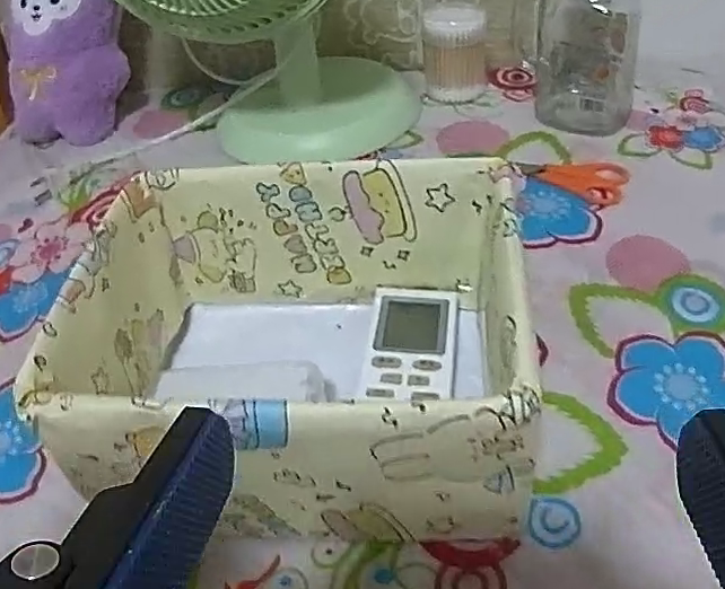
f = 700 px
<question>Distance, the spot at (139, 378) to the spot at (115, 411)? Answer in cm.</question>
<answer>approx 10.2cm</answer>
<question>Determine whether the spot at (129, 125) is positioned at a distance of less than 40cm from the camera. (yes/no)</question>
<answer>No</answer>
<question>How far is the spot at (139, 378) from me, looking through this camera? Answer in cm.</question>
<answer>Approximately 33.3cm.</answer>
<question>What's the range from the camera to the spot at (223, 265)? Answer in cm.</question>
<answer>The spot at (223, 265) sits about 37.8cm away.</answer>
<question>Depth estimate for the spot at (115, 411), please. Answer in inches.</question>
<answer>Looks like 9.2in.</answer>
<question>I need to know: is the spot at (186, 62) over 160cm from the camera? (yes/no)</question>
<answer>No</answer>
